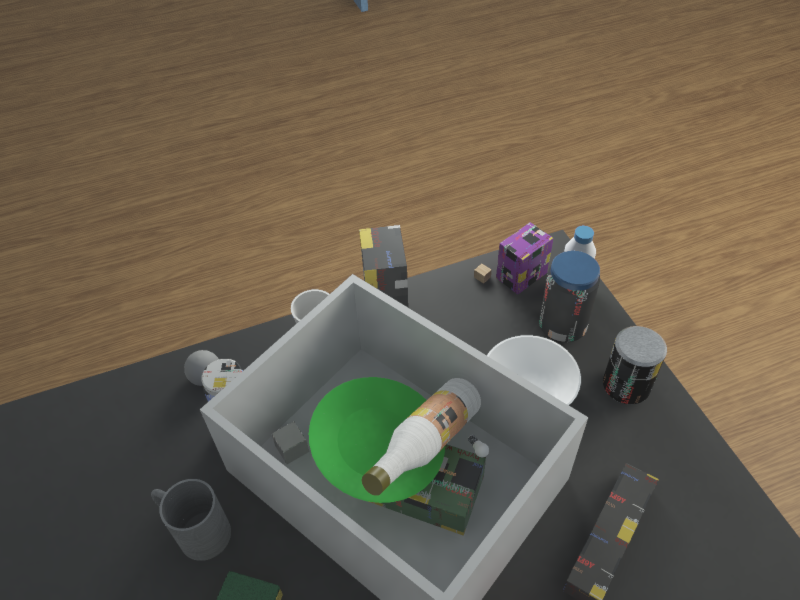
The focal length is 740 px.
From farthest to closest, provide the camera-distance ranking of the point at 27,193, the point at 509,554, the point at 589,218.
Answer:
the point at 27,193
the point at 589,218
the point at 509,554

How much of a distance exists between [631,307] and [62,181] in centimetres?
198.0

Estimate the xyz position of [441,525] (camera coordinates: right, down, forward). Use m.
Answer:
(0.057, 0.310, 1.013)

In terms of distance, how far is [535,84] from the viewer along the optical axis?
9.545ft

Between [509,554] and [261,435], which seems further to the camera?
[261,435]

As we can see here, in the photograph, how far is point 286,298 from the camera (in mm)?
2230

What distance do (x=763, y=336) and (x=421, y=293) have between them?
1.27 m

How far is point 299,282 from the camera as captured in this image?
2.27 meters

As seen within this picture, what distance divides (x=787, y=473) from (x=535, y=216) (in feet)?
3.48

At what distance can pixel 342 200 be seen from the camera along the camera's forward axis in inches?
98.64

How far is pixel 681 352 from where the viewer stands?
2.06 m

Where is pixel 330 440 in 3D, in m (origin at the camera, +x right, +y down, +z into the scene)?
(-0.095, 0.192, 1.006)

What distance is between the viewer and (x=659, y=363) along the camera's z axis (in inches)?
41.85

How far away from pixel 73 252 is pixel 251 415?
1.61m

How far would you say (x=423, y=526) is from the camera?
102.2cm

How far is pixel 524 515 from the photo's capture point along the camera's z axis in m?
0.91
